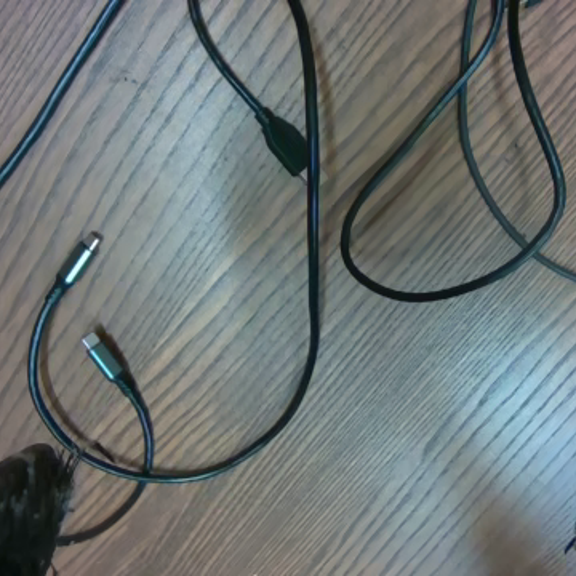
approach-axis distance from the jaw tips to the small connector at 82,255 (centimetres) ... 18
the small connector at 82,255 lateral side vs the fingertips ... left
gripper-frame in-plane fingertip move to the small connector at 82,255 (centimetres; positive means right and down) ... (-13, 3)
